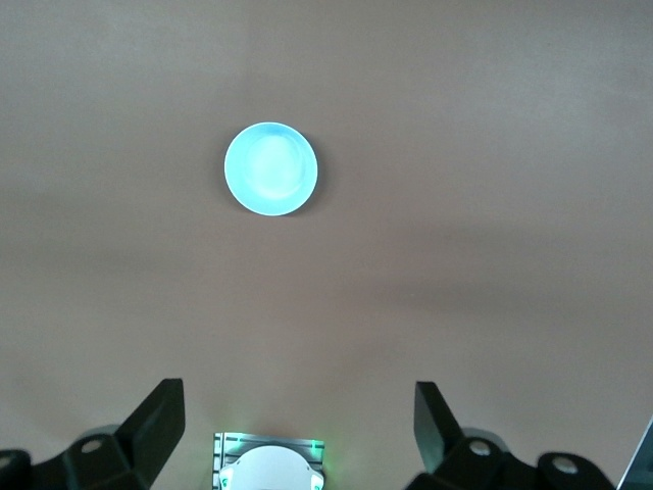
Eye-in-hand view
Q: Is the distance from the camera to point column 191, row 94 greater than the distance to point column 245, row 309? Return a boolean.
A: false
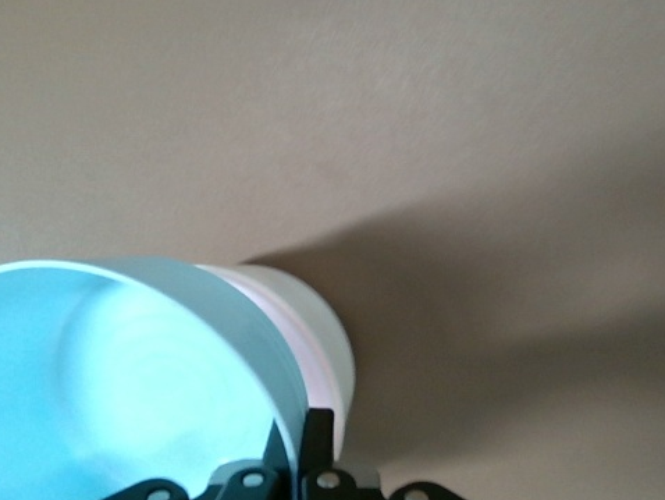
Q: Is the distance from the camera to point column 379, row 178 greater than the distance to point column 28, row 226? Return a boolean.
A: false
